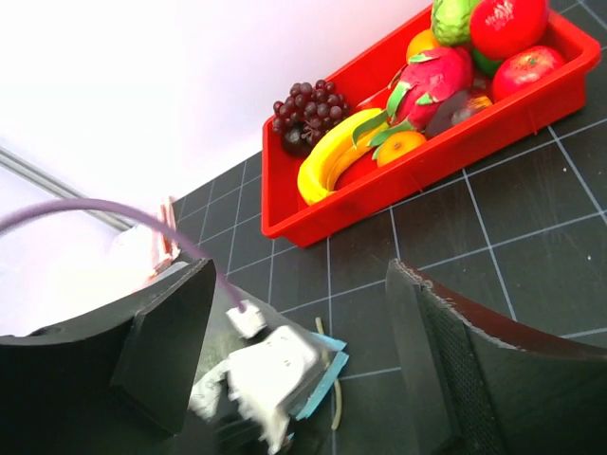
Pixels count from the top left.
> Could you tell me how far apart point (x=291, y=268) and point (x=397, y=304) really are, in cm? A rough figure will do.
~44 centimeters
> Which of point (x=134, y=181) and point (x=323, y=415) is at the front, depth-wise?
point (x=323, y=415)
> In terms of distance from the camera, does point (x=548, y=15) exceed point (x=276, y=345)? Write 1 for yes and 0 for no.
1
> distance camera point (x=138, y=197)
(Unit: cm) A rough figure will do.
~99 centimeters
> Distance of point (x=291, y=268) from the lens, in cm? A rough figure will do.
~58 centimeters
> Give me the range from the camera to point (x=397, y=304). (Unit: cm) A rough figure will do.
~14 centimeters
